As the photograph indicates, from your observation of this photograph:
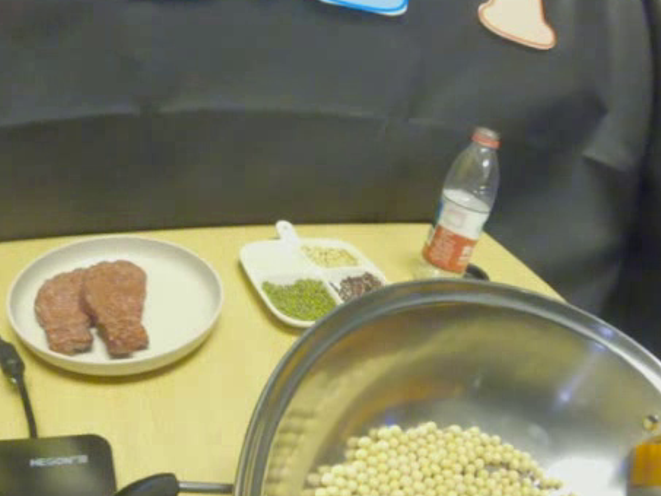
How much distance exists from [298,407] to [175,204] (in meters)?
0.470

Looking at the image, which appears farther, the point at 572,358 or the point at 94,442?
the point at 572,358

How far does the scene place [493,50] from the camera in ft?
2.239

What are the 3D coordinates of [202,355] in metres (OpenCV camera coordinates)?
(-0.116, 0.112, 0.405)

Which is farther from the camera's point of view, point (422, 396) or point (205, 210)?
point (205, 210)

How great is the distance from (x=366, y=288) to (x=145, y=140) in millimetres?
331

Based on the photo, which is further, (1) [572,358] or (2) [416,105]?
(2) [416,105]

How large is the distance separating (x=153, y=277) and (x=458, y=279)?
1.158 feet

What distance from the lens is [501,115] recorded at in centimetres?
74.9

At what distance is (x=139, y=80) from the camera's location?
483 mm

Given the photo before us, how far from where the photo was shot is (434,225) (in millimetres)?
594

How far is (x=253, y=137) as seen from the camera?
58.6 cm

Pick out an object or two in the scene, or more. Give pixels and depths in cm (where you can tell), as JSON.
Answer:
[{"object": "bench", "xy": [177, 410], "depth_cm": 33.9}, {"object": "bottle", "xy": [458, 209], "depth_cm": 56.0}, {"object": "tray", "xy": [315, 272], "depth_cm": 55.7}, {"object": "pot", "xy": [483, 361], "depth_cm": 26.6}, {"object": "cord", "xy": [9, 352]}]

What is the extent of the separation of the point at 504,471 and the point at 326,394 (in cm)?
13.6

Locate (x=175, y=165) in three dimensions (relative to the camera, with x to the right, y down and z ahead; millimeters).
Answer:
(-187, -122, 558)

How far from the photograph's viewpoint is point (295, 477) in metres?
0.184

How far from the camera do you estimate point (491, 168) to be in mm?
557

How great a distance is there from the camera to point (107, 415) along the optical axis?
1.031 ft
